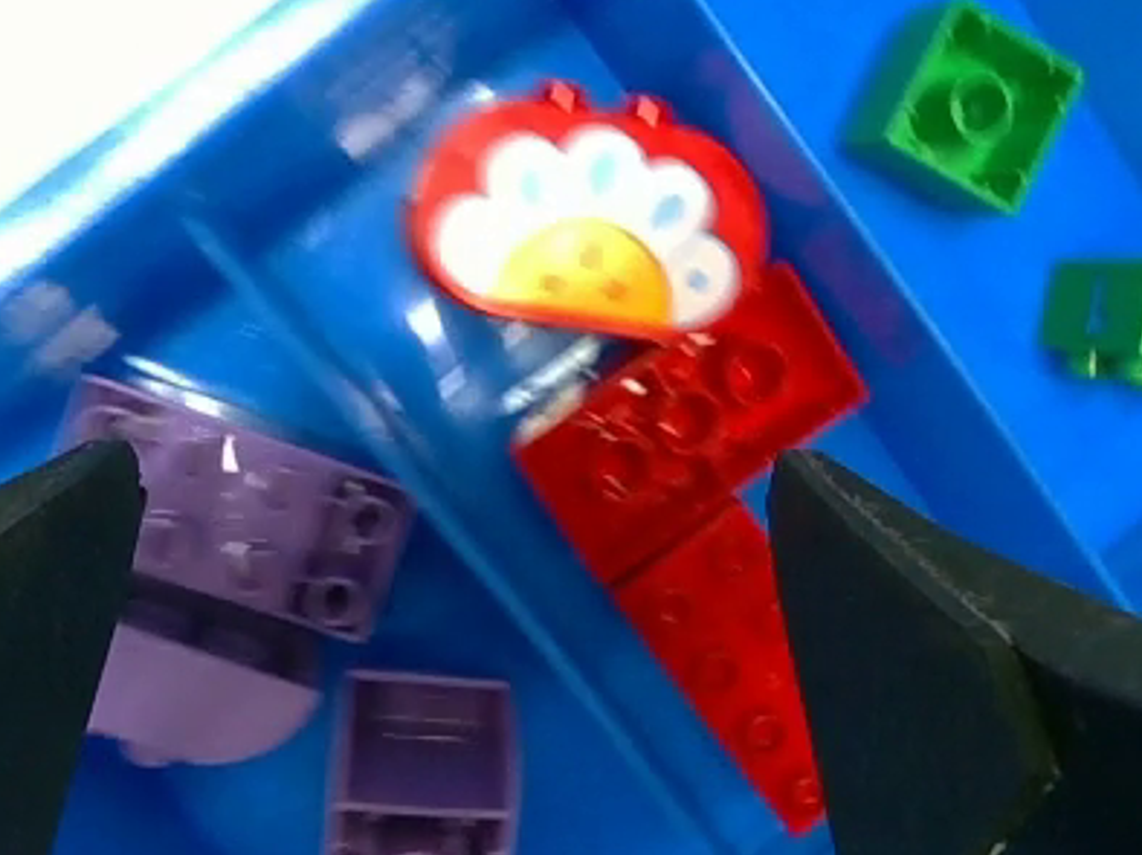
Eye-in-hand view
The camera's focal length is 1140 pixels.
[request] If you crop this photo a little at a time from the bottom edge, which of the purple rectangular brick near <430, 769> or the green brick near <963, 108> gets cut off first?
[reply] the purple rectangular brick
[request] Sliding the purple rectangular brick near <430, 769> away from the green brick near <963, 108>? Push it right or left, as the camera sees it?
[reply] left
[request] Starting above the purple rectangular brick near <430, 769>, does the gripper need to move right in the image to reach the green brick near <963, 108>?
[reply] yes
